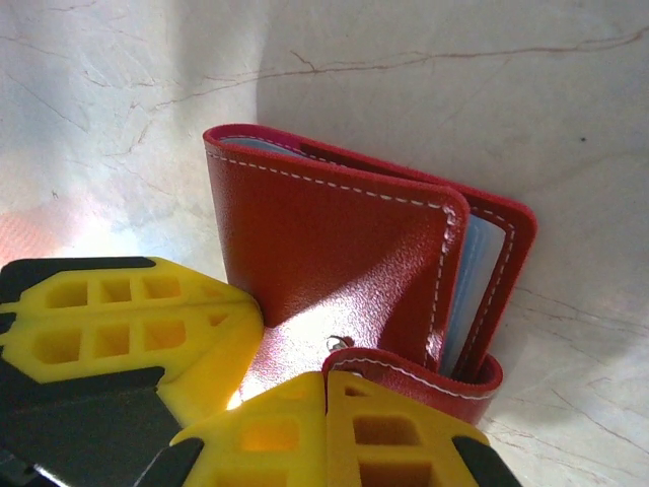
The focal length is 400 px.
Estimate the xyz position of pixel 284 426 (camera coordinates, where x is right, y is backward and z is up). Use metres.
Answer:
(-0.006, -0.071, -0.033)

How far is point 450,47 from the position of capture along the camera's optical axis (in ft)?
0.248

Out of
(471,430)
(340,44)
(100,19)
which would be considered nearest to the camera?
(471,430)

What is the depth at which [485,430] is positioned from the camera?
0.113 m

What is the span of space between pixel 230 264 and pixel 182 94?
0.176 ft

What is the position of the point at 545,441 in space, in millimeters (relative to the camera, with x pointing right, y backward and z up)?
(59, -104, -52)

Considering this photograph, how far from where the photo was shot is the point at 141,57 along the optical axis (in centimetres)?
12.3

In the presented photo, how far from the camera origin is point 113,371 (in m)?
0.091

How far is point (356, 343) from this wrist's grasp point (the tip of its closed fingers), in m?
0.015

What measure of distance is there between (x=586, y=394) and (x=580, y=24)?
78 mm

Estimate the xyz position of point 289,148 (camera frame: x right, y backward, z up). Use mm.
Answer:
(-8, -102, 25)

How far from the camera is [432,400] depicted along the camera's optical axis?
0.297 ft

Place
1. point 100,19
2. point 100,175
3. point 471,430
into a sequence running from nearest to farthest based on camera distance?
point 471,430 → point 100,19 → point 100,175

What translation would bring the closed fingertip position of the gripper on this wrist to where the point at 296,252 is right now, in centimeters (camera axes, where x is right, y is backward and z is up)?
(-0.7, -0.6, 3.3)

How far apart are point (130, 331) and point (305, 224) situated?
0.053m

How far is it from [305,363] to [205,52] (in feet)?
0.305

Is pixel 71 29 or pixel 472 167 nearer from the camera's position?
pixel 472 167

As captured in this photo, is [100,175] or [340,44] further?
[100,175]

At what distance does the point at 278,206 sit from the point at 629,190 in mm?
69

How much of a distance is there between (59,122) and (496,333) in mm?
184

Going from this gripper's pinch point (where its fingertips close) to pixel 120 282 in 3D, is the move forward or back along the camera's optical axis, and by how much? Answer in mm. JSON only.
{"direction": "forward", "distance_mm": 24}

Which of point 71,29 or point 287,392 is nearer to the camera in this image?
point 287,392

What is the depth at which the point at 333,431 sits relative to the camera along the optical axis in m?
0.064

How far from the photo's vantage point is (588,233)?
0.077m

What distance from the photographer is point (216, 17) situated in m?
0.101

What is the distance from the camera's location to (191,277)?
0.407 ft

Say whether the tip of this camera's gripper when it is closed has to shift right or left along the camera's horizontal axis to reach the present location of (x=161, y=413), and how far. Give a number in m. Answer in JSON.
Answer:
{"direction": "left", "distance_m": 0.040}
